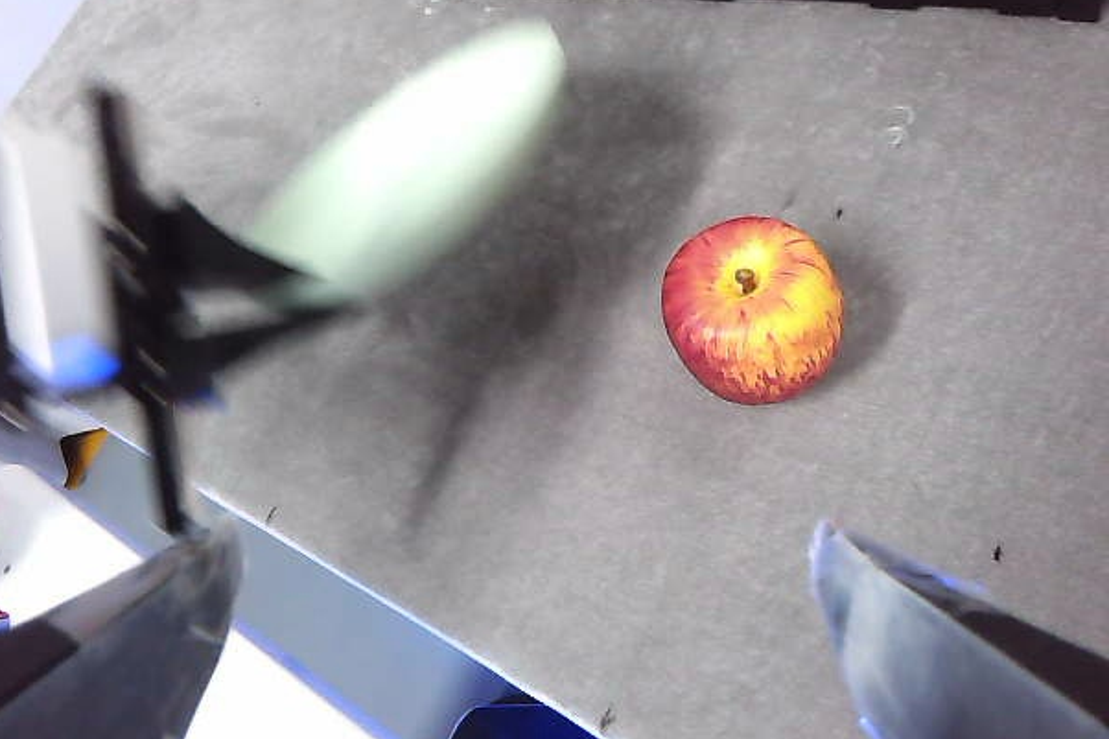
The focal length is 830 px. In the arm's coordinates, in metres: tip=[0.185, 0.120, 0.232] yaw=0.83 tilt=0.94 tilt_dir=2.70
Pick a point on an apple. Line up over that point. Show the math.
Apple: at (750, 286)
Where the gripper would land: (750, 720)
Offset right in the image ≈ 0.029 m
Offset up in the image ≈ 0.149 m
Image right, in the arm's axes = (cos(yaw), sin(yaw)) = (cos(0.83), sin(0.83)) = (0.675, 0.738)
Image up, in the arm's axes = (-sin(yaw), cos(yaw)) = (-0.738, 0.675)
Move = offset right × image right + offset up × image up = 0.029 × (0.675, 0.738) + 0.149 × (-0.738, 0.675) = (-0.090, 0.122) m
Target = tip + move = (0.185, 0.120) + (-0.090, 0.122) = (0.095, 0.242) m
Distance to move = √((-0.090)² + 0.122²) = 0.152 m
Lined up before moving (within 0.02 m)? 0.152 ≥ 0.02, so no
